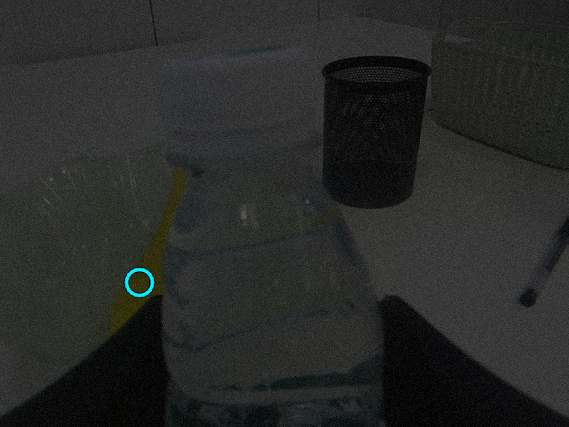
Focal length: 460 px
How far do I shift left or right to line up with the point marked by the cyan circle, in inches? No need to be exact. left by 3 inches
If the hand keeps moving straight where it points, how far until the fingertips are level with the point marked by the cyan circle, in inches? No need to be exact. 5 inches
